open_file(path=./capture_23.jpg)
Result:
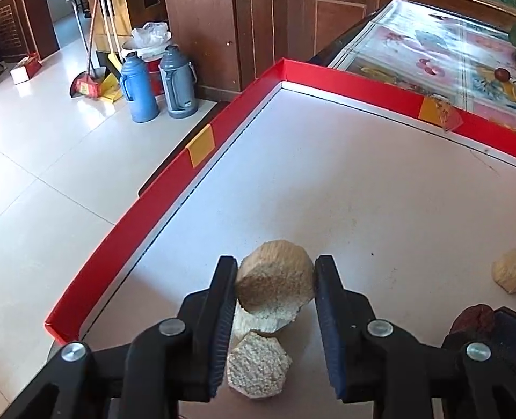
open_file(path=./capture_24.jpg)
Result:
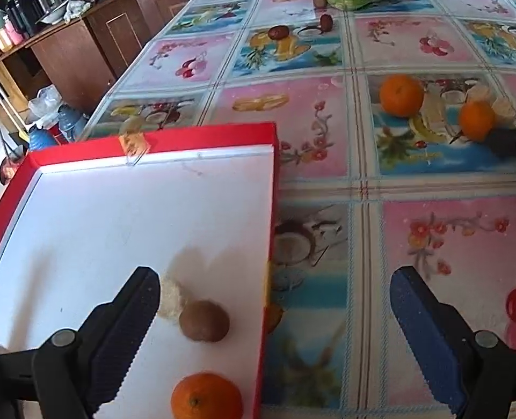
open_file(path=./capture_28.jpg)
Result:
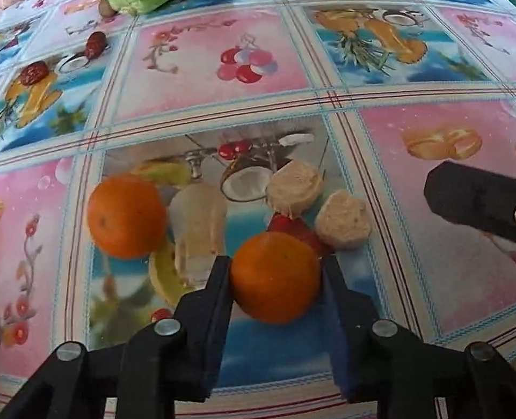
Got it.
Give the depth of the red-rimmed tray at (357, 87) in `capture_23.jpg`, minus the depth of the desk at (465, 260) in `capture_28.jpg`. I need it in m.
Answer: 0.125 m
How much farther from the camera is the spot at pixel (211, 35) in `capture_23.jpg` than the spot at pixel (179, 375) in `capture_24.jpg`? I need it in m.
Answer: 1.253 m
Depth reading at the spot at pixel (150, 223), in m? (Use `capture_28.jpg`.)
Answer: 0.126 m
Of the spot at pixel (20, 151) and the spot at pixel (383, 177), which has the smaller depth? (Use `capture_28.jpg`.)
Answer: The spot at pixel (383, 177)
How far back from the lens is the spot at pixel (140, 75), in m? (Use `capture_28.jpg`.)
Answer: 0.212 m
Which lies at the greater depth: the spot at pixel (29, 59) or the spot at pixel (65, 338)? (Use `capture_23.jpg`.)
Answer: The spot at pixel (29, 59)
